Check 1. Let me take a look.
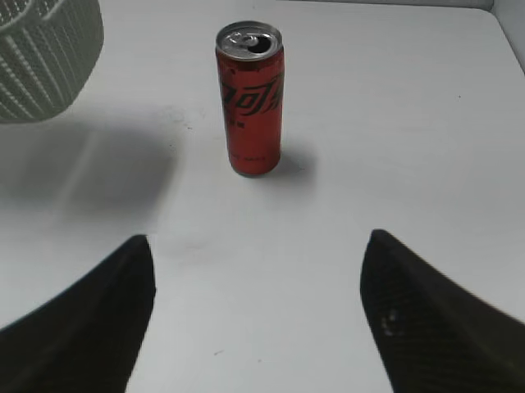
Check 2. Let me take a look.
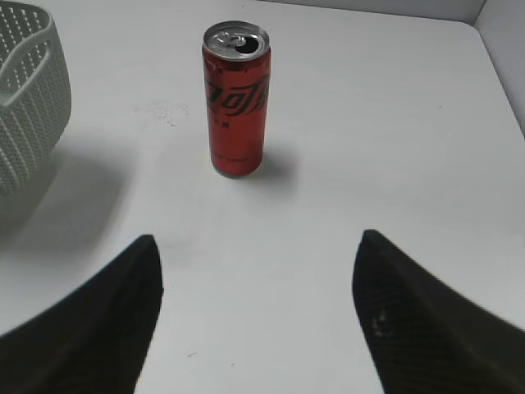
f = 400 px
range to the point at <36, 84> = 29.1 centimeters.
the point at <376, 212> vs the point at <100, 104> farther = The point at <100, 104>.
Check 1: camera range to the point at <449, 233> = 36.4 centimeters.
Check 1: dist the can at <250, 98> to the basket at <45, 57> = 14.7 centimeters.
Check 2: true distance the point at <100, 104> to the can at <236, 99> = 21.7 centimeters.
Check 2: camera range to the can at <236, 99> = 32.6 centimeters.
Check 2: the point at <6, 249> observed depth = 34.2 centimeters.
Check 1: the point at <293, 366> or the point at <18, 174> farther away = The point at <18, 174>.
